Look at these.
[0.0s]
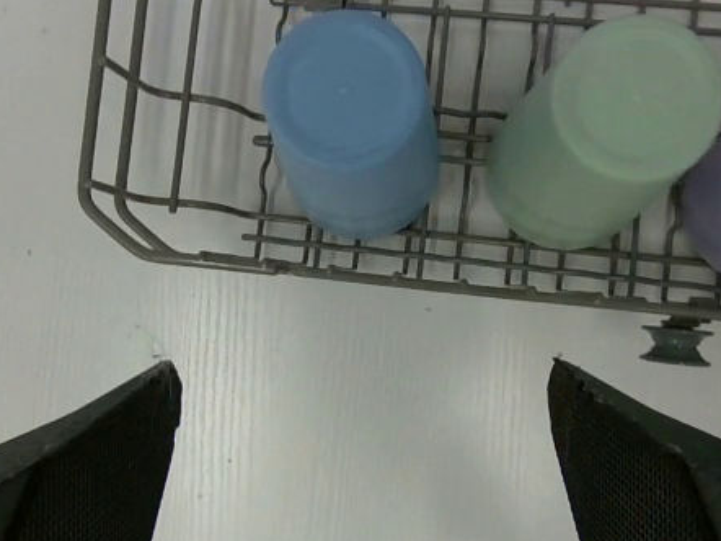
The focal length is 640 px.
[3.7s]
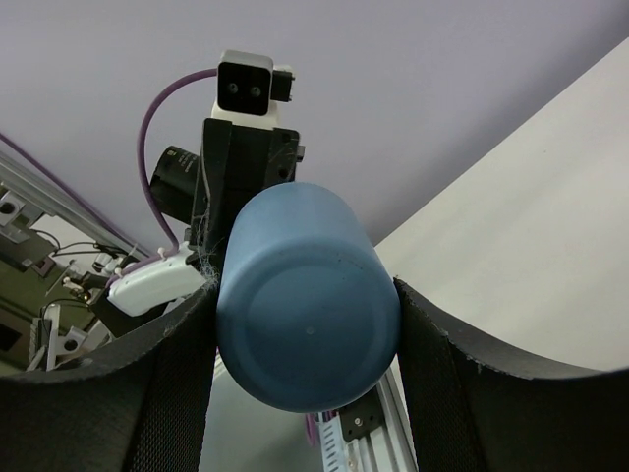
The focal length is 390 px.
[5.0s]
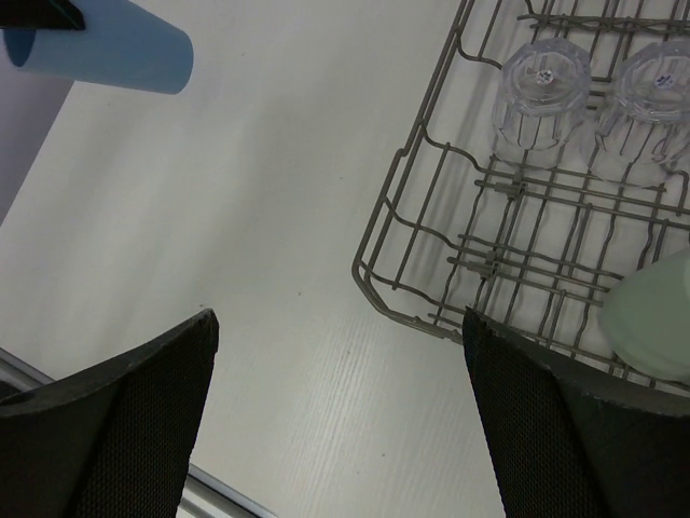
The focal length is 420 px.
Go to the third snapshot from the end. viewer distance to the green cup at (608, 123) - 8.7 inches.
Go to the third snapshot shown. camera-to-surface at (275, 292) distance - 18.2 inches.
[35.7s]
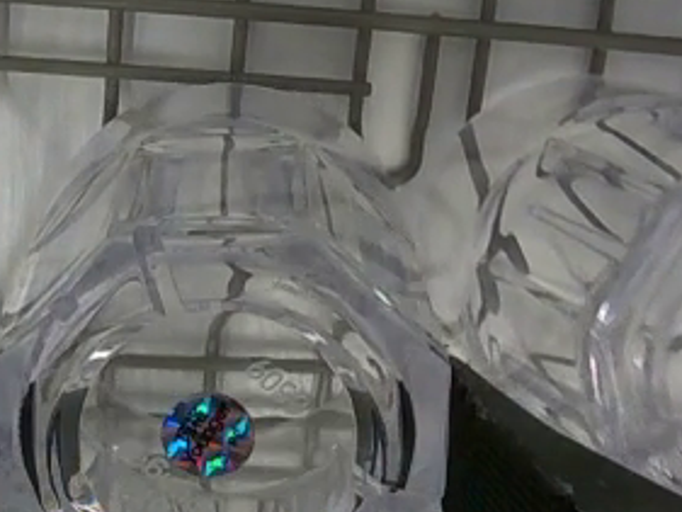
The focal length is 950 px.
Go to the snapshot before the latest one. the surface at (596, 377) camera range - 3.4 inches.
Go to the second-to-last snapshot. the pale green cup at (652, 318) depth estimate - 10.2 inches.
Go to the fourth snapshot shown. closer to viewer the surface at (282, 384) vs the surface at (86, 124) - The surface at (282, 384).
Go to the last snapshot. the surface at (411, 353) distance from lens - 5.1 inches.
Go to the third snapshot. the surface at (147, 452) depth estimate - 3.8 inches.
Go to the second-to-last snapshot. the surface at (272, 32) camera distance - 22.6 inches.
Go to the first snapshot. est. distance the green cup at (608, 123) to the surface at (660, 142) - 0.7 inches.
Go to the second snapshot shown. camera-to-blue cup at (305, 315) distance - 4.7 inches.
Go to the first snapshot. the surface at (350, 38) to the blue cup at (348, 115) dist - 1.1 inches.
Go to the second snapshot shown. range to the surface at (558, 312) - 17.5 inches.
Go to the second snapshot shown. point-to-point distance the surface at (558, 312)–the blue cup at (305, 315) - 17.4 inches.
